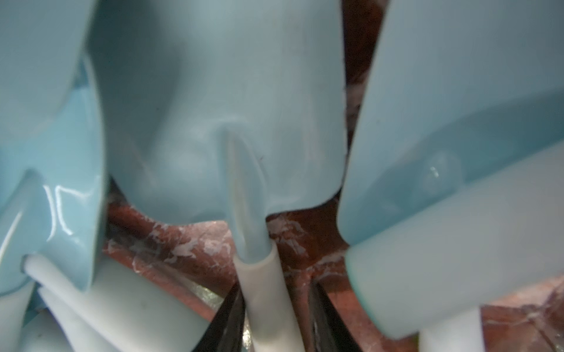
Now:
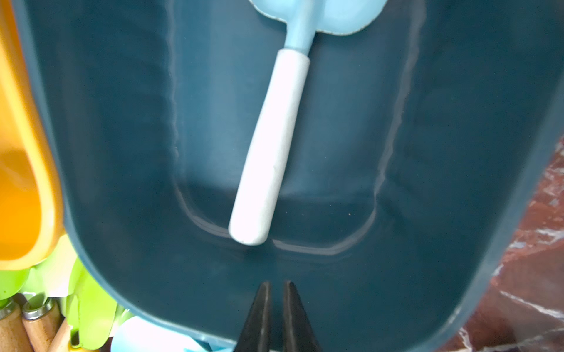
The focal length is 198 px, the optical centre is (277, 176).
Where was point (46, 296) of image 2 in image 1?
out of view
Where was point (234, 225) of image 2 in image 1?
out of view
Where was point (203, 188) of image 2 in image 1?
out of view
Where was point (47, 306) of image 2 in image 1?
out of view
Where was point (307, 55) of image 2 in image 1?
moved
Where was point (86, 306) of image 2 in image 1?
out of view
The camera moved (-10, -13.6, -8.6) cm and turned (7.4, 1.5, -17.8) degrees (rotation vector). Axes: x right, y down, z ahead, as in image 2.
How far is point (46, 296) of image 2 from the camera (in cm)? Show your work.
Same point in image 1: out of view, so can't triangulate
Estimated depth ≈ 18.7 cm
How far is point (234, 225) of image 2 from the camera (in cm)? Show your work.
Same point in image 1: out of view, so can't triangulate
Estimated depth ≈ 11.8 cm
